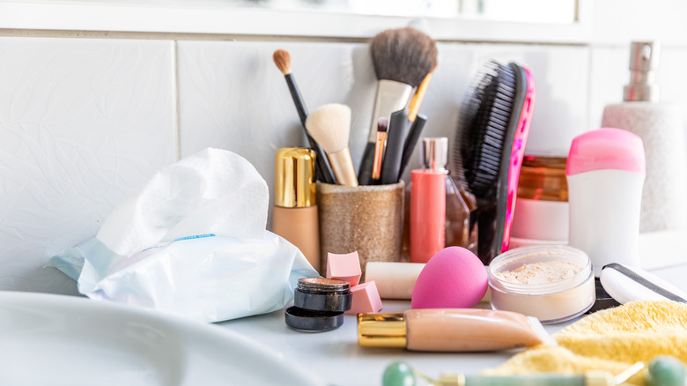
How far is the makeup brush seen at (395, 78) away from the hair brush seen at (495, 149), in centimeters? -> 9.9
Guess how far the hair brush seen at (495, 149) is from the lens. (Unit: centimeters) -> 79.9
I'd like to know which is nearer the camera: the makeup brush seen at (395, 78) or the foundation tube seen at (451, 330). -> foundation tube
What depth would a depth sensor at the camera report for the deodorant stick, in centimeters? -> 73.9
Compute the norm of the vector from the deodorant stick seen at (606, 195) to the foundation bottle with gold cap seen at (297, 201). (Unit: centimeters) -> 22.8
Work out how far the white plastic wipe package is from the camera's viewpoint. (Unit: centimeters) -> 67.0
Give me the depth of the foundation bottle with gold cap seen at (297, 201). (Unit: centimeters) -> 73.2
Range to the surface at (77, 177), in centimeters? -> 71.6
